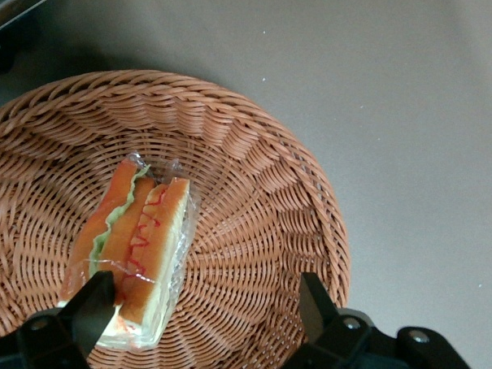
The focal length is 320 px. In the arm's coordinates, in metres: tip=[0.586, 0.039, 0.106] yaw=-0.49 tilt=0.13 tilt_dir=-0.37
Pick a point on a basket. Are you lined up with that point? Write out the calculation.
Basket: at (280, 190)
Spot straight below the gripper: (204, 227)
Gap right in the image ≈ 0.060 m
Gap up in the image ≈ 0.030 m
Image right, in the arm's axes = (cos(yaw), sin(yaw)) = (cos(-0.49), sin(-0.49)) = (0.882, -0.471)
Image up, in the arm's axes = (-sin(yaw), cos(yaw)) = (0.471, 0.882)
Move = gap right × image right + gap up × image up = 0.060 × (0.882, -0.471) + 0.030 × (0.471, 0.882) = (0.067, -0.002) m
Target = tip + move = (0.586, 0.039) + (0.067, -0.002) = (0.653, 0.037) m
Length of the move = √(0.067² + (-0.002)²) = 0.067 m
Lined up (within 0.02 m)? 0.067 ≥ 0.02, so no
